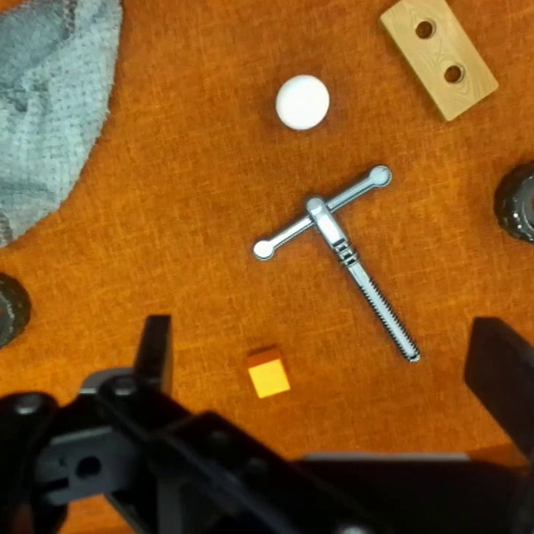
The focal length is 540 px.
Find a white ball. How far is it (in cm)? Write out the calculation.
Position in the image: (302, 102)
Edge pixels: (282, 122), (322, 82)
Apparent span = sqrt((322 - 282)^2 + (122 - 82)^2) = 57 px
Real span ≈ 3.6 cm
Distance from the camera = focal length * real span / apparent span = 540 * 3.6 / 57 = 34.1 cm
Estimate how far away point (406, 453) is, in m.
0.432
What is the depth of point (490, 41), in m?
0.357
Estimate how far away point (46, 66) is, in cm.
37.9
